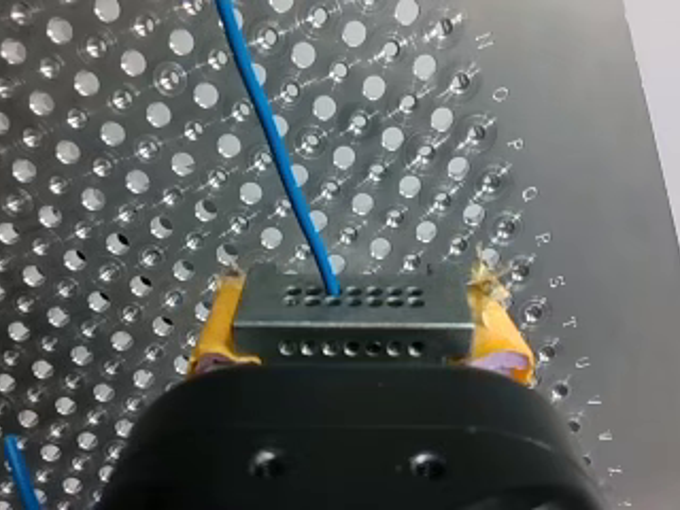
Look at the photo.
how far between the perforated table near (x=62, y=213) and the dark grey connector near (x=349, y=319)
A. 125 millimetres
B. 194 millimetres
B. 194 millimetres
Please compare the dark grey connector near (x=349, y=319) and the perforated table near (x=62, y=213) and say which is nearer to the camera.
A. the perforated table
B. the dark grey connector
B. the dark grey connector
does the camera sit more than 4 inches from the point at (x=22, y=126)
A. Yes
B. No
A. Yes
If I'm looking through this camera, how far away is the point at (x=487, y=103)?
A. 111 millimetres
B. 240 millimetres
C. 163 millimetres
B. 240 millimetres
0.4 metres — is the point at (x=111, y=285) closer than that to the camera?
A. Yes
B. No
A. Yes
